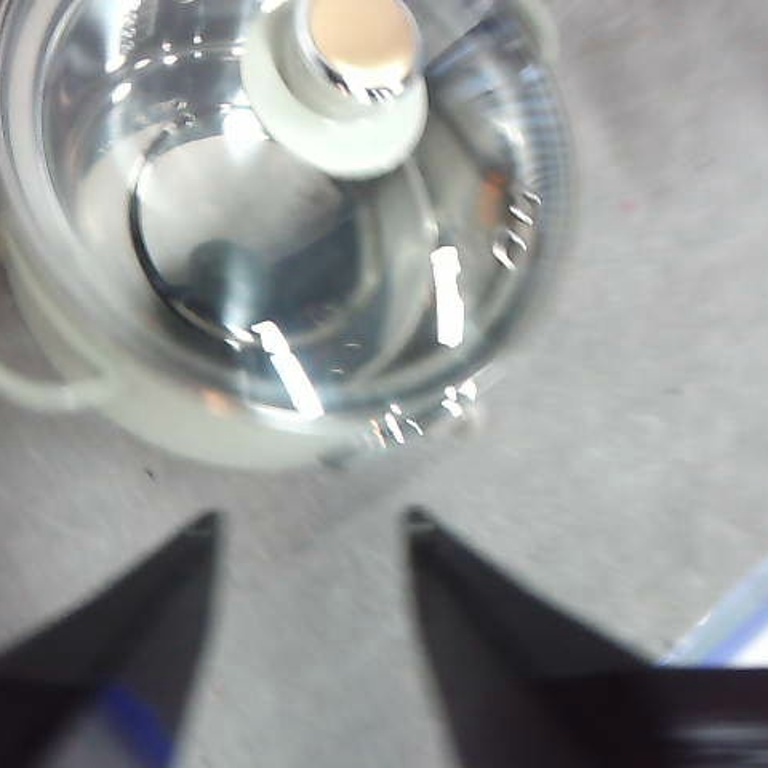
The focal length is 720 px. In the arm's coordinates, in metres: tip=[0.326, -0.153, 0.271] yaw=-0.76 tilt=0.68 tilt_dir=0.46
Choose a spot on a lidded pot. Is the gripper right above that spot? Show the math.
Lidded pot: pixel (268, 242)
Spot straight below the gripper: (180, 568)
Error right in the image ~ 0.041 m
Error up in the image ~ 0.181 m
Image right, in the arm's axes = (cos(yaw), sin(yaw)) = (cos(-0.76), sin(-0.76)) = (0.725, -0.689)
Image up, in the arm's axes = (-sin(yaw), cos(yaw)) = (0.689, 0.725)
Move = error right * image right + error up * image up = 0.041 * (0.725, -0.689) + 0.181 * (0.689, 0.725) = (0.154, 0.103) m
Goal = tip + move = (0.326, -0.153) + (0.154, 0.103) = (0.480, -0.050) m
Distance to move = sqrt(0.154**2 + 0.103**2) = 0.185 m
Lined up (within 0.02 m)? 0.185 >= 0.02, so no
